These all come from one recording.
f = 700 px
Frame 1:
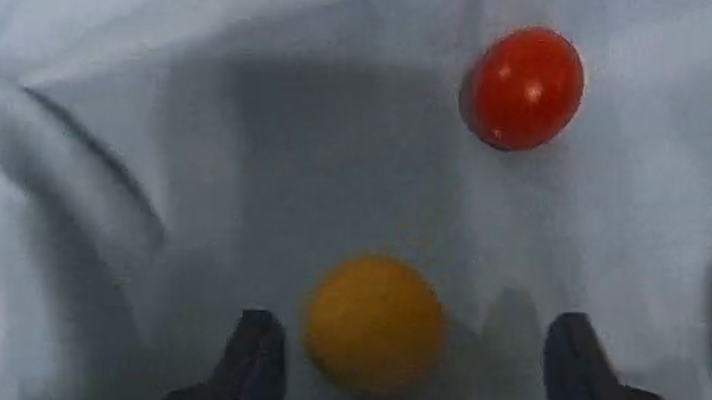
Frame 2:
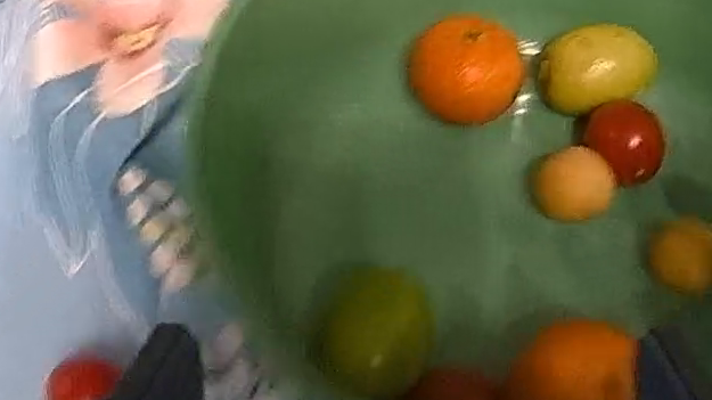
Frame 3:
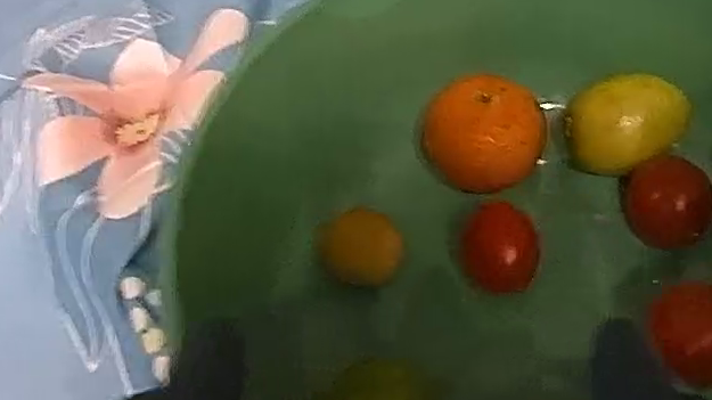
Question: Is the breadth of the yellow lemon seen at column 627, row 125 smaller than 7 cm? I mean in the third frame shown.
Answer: Yep

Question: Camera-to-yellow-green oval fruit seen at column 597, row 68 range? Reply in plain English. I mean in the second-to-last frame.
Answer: Looking through the camera, the yellow-green oval fruit seen at column 597, row 68 is about 25.1 cm away.

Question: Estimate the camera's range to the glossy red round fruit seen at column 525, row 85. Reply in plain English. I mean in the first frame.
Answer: Relative to the camera, the glossy red round fruit seen at column 525, row 85 sits at a depth of 15.0 cm.

